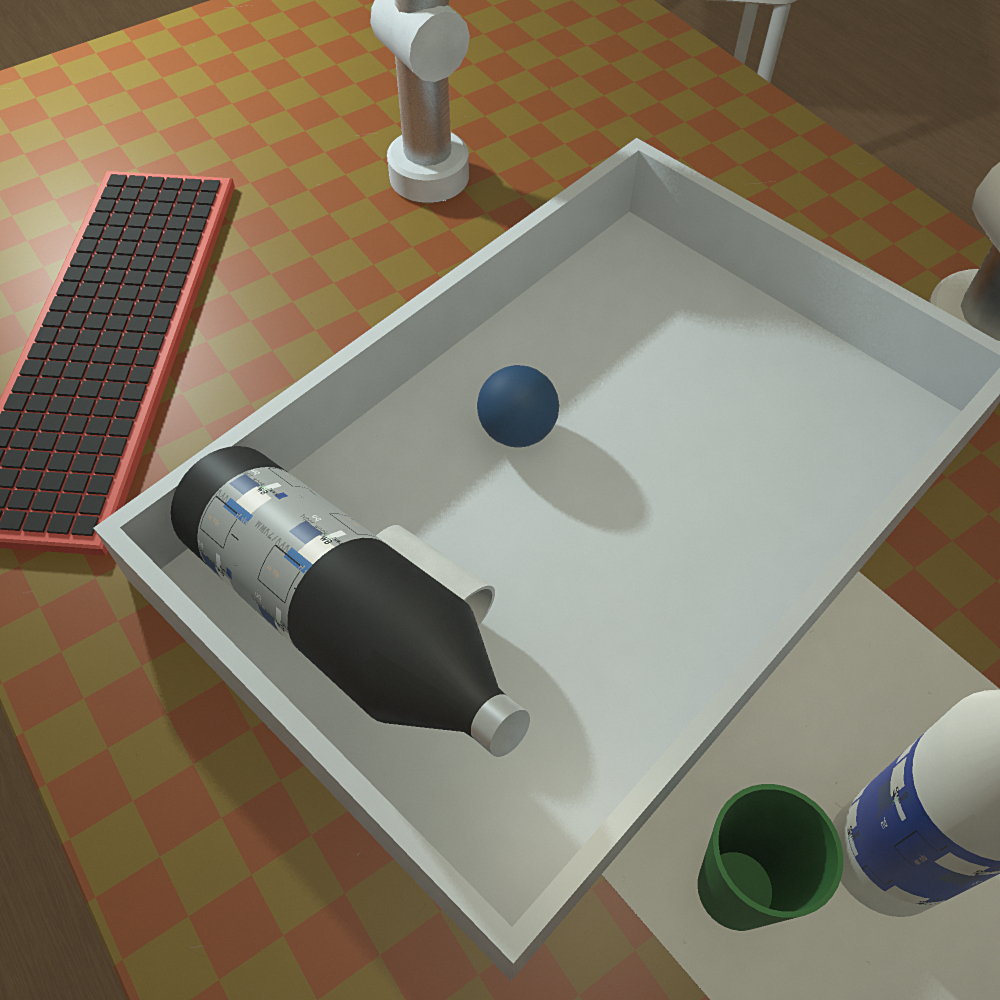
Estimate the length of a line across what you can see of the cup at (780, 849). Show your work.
Real size ~ 8.3 cm
Endpoints: (699, 871), (838, 835)
Size in pixels = sqrt((838 - 699)**2 + (871 - 835)**2) = 144 px
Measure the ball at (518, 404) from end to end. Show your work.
Real size ~ 6.5 cm
Endpoints: (518, 365), (518, 447)
Size in pixels = 447 - 365 = 82 px
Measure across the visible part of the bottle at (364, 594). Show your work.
Real size ~ 8.3 cm
Endpoints: (308, 657), (400, 555)
Size in pixels = sqrt((400 - 308)**2 + (657 - 555)**2) = 137 px
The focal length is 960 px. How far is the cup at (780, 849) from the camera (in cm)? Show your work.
Depth = focal length * real size / size in pixels = 960 * 8.3 / 144 = 55.3 cm
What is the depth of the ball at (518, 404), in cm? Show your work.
Depth = focal length * real size / size in pixels = 960 * 6.5 / 82 = 76.1 cm
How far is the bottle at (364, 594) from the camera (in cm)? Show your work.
Depth = focal length * real size / size in pixels = 960 * 8.3 / 137 = 58.2 cm
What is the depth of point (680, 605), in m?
0.719
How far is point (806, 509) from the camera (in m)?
0.767
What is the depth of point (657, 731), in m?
0.666
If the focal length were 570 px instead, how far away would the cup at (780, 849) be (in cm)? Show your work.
Depth = focal length * real size / size in pixels = 570 * 8.3 / 144 = 32.9 cm
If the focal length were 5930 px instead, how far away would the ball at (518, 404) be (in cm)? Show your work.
Depth = focal length * real size / size in pixels = 5930 * 6.5 / 82 = 470.1 cm
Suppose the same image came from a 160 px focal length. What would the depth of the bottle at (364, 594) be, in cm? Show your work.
Depth = focal length * real size / size in pixels = 160 * 8.3 / 137 = 9.7 cm
